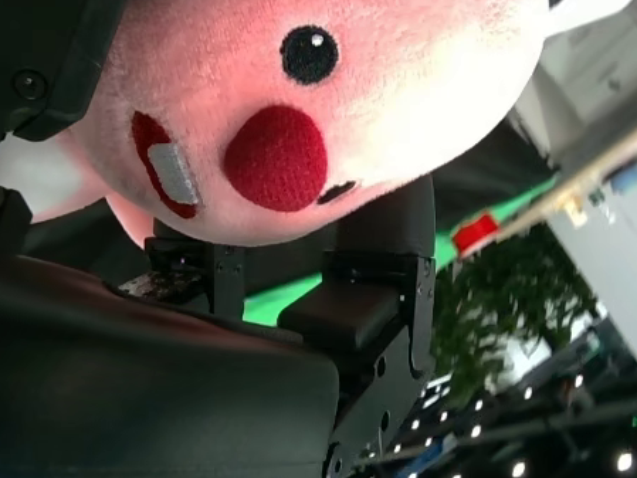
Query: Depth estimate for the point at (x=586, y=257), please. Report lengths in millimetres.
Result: ~2486mm
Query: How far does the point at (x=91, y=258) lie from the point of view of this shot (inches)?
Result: ~33.3in
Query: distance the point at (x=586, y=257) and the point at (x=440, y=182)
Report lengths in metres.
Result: ~1.830m
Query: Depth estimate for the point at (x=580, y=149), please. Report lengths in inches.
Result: ~79.0in
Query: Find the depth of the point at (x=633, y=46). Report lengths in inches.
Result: ~68.0in
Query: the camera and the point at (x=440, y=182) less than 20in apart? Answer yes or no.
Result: No
